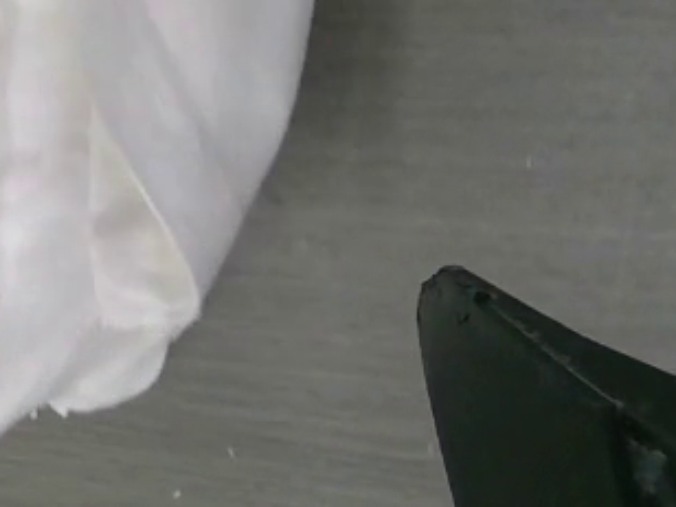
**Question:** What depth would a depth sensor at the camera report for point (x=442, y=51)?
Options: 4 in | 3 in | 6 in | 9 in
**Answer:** 9 in

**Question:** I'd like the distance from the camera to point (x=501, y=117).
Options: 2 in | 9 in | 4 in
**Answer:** 9 in

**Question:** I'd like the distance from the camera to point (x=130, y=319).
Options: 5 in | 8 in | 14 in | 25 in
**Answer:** 8 in

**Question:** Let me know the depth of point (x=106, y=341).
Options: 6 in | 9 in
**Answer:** 9 in

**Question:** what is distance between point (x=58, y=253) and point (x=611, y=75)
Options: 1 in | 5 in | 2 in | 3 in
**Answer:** 5 in

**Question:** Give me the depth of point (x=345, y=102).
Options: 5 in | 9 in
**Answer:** 9 in

